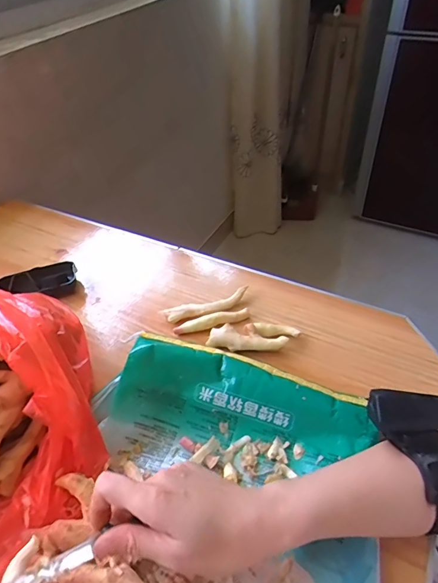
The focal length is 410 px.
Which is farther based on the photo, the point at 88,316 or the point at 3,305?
the point at 88,316

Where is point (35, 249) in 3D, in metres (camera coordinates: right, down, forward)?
(-0.301, -0.069, 0.670)

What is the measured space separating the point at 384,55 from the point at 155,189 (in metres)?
0.996

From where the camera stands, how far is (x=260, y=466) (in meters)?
0.402

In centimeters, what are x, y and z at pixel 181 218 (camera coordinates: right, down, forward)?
(-17.1, -33.2, 183.8)

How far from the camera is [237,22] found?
4.319 feet

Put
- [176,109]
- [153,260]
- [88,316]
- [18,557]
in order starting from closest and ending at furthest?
1. [18,557]
2. [88,316]
3. [153,260]
4. [176,109]

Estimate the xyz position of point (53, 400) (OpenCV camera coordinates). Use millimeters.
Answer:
(-152, 100, 376)

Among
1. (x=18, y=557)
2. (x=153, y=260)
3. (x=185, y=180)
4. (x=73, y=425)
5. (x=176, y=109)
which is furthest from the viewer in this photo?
(x=185, y=180)

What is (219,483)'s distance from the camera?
335 mm

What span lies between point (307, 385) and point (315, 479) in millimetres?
128

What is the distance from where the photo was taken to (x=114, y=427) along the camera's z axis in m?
0.423

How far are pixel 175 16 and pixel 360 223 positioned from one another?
1.265 meters

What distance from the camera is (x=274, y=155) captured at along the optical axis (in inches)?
67.09

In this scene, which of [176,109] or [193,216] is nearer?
[176,109]

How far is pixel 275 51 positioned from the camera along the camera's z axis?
1.394m

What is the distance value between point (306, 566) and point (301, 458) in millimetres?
89

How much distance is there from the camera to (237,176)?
68.75 inches

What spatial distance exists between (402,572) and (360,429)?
0.116 m

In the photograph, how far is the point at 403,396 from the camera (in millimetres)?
366

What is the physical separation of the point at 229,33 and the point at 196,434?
4.472 ft

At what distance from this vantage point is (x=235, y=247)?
198.6 cm
